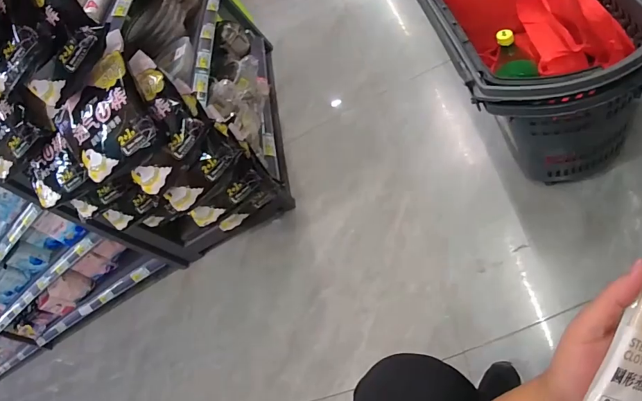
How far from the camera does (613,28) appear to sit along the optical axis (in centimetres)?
52.1

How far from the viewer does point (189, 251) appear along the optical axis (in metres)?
1.415

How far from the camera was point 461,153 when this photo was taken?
107.2 cm

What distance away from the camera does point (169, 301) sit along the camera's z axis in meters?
1.489

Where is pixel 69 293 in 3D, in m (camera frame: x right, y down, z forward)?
(-1.044, 0.342, 1.490)

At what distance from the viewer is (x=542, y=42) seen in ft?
2.290

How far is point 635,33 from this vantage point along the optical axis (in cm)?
57.3

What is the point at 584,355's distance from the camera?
0.217m

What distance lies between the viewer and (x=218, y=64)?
1.458m

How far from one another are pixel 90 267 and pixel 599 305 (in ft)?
5.425

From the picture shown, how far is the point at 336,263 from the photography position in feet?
3.704

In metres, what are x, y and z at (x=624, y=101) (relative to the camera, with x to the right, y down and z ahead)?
(0.516, -0.188, 0.589)

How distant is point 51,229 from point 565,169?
1.404 metres

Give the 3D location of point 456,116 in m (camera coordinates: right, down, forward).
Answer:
(0.370, -0.240, 1.128)

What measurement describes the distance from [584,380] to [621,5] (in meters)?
0.715
